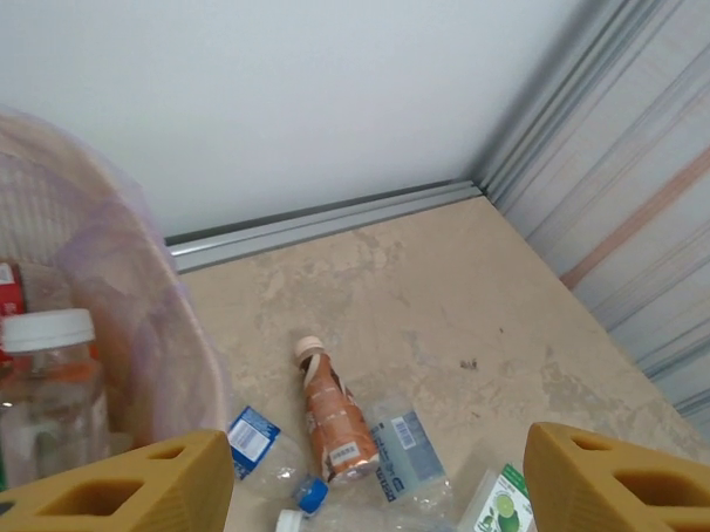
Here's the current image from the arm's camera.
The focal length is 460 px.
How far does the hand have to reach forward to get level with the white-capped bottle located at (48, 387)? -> 12 cm
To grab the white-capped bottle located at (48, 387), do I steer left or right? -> left
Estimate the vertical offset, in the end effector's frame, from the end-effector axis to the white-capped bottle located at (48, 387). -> down by 8 cm
